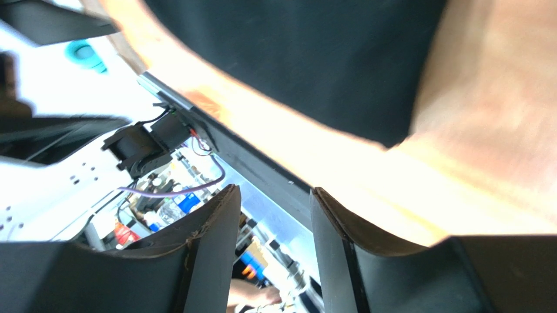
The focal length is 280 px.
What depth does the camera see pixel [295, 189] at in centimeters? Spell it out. Thirty-five centimetres
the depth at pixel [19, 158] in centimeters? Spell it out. Twenty centimetres
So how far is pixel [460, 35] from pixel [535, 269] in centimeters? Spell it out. Nine centimetres
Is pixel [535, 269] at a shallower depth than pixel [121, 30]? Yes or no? Yes
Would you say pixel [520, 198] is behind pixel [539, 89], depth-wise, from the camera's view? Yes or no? Yes
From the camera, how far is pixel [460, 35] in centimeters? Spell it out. Nine centimetres
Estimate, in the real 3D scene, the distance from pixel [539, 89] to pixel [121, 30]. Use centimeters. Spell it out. Fifty-six centimetres
